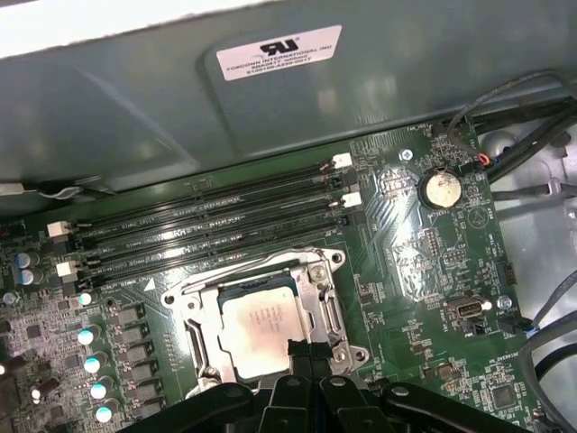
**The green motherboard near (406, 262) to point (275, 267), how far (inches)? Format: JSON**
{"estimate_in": 2.9}

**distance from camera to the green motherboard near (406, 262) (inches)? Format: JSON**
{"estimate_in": 8.0}

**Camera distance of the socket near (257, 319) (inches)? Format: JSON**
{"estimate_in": 7.5}

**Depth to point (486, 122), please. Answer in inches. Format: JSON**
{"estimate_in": 8.7}

